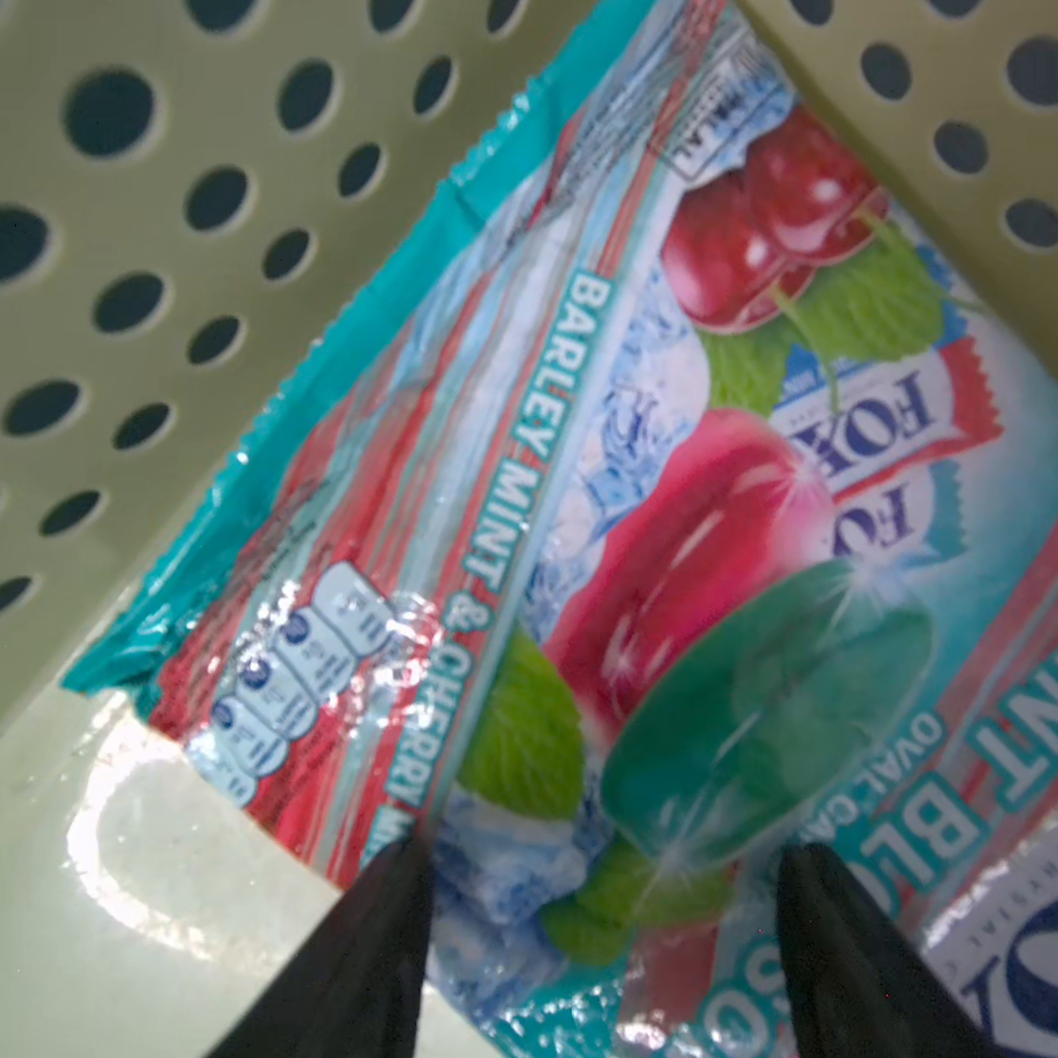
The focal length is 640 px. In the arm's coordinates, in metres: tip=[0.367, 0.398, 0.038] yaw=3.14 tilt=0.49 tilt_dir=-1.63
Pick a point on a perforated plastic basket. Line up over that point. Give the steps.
Perforated plastic basket: pixel (82, 184)
Where the gripper would land: (594, 877)
Error right in the picture ≈ -0.050 m
Error up in the picture ≈ 0.080 m
Picture right, in the arm's axes = (cos(yaw), sin(yaw)) = (cos(3.14), sin(3.14)) = (-1.000, 0.002)
Picture up, in the arm's axes = (-sin(yaw), cos(yaw)) = (-0.002, -1.000)
Move = error right × picture right + error up × picture up = -0.050 × (-1.000, 0.002) + 0.080 × (-0.002, -1.000) = (0.050, -0.080) m
Goal = tip + move = (0.367, 0.398) + (0.050, -0.080) = (0.417, 0.318) m
Distance to move = √(0.050² + (-0.080)²) = 0.094 m
Lined up before moving (within 0.02 m)? 0.094 ≥ 0.02, so no
